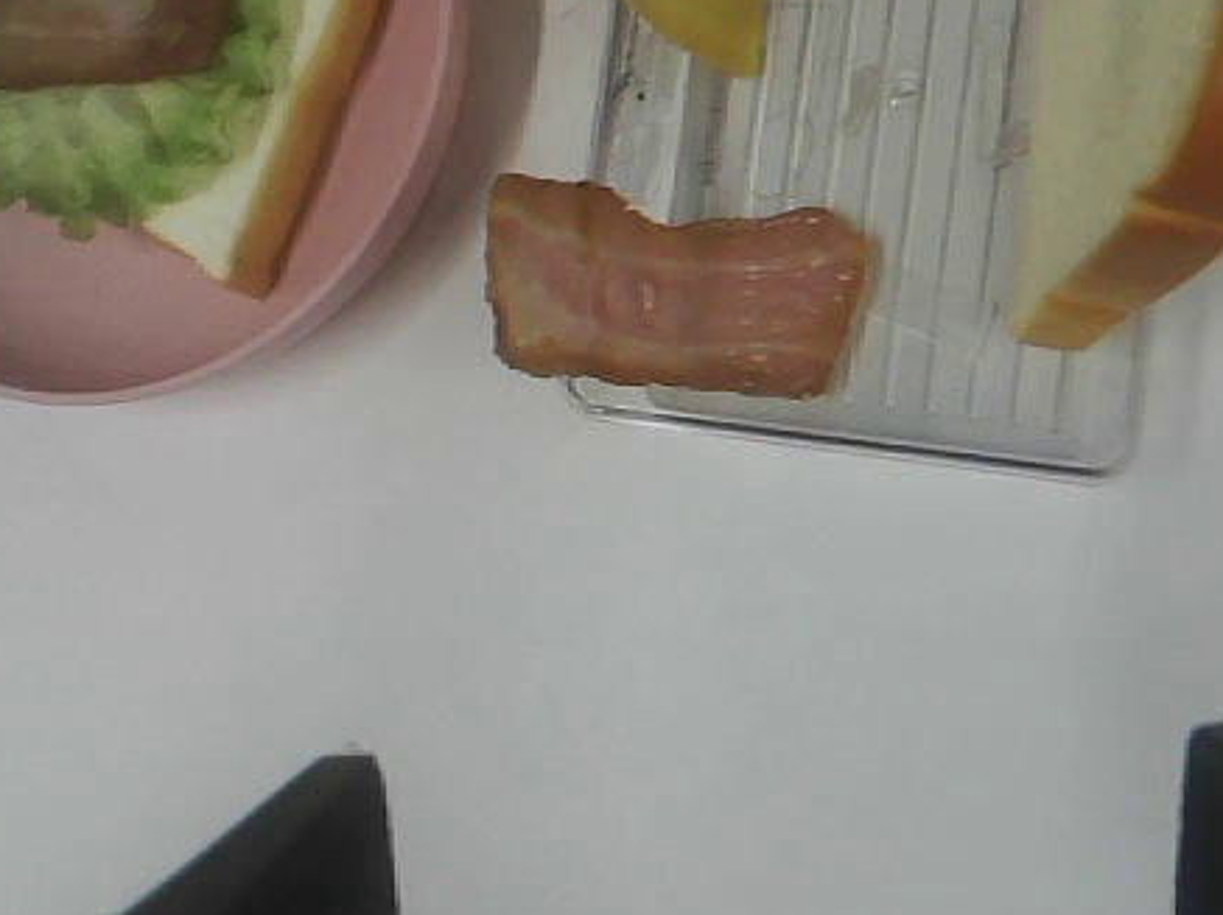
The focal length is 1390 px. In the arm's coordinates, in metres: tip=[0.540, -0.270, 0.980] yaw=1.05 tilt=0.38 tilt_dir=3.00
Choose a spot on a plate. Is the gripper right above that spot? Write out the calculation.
Plate: pixel (34, 314)
Where the gripper would land: (883, 587)
Gap right in the picture ≈ -0.239 m
Gap up in the picture ≈ 0.073 m
Picture right, in the arm's axes = (cos(yaw), sin(yaw)) = (cos(1.05), sin(1.05)) = (0.498, 0.867)
Picture up, in the arm's axes = (-sin(yaw), cos(yaw)) = (-0.867, 0.498)
Move = gap right × picture right + gap up × picture up = -0.239 × (0.498, 0.867) + 0.073 × (-0.867, 0.498) = (-0.182, -0.171) m
Target = tip + move = (0.540, -0.270) + (-0.182, -0.171) = (0.358, -0.441) m
Distance to move = √((-0.182)² + (-0.171)²) = 0.250 m
Lined up (within 0.02 m)? 0.250 ≥ 0.02, so no
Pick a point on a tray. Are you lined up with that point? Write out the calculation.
Tray: pixel (888, 104)
Where the gripper would land: (883, 587)
Gap right in the picture ≈ 0.000 m
Gap up in the picture ≈ 0.127 m
Picture right, in the arm's axes = (cos(yaw), sin(yaw)) = (cos(1.05), sin(1.05)) = (0.498, 0.867)
Picture up, in the arm's axes = (-sin(yaw), cos(yaw)) = (-0.867, 0.498)
Move = gap right × picture right + gap up × picture up = 0.000 × (0.498, 0.867) + 0.127 × (-0.867, 0.498) = (-0.110, 0.063) m
Target = tip + move = (0.540, -0.270) + (-0.110, 0.063) = (0.430, -0.207) m
Distance to move = √((-0.110)² + 0.063²) = 0.127 m
Lined up (within 0.02 m)? 0.127 ≥ 0.02, so no
